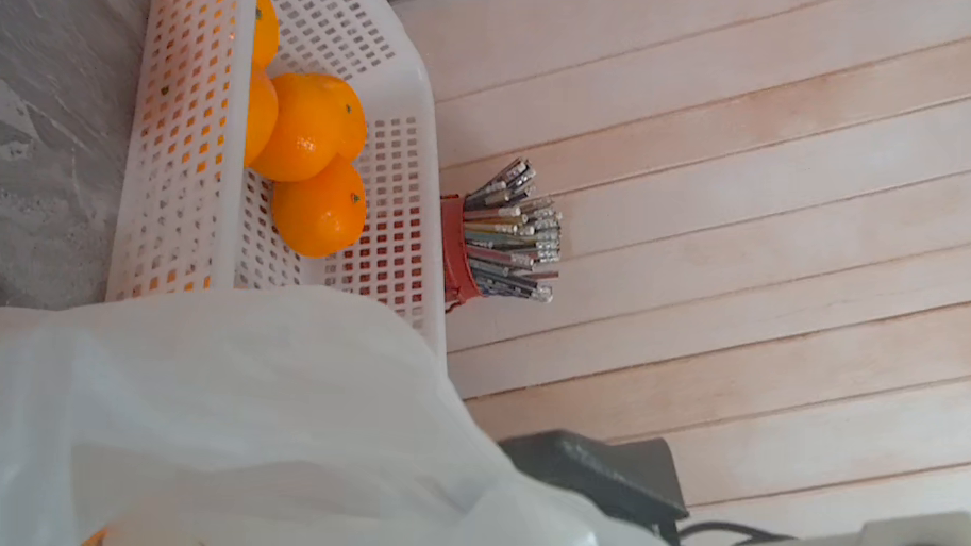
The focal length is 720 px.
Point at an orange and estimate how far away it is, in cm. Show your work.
Position in the image: (318, 211)
Edges: (278, 229), (364, 193)
Apparent size = √((364 − 278)² + (229 − 193)²) = 93 px
True size ≈ 6.6 cm
Distance from the camera = focal length × true size / apparent size = 720 × 6.6 / 93 = 51.1 cm
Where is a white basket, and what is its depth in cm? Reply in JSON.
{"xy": [197, 237], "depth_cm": 34.7}
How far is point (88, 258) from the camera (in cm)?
37.7
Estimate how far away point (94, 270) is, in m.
0.379
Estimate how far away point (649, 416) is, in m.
0.731
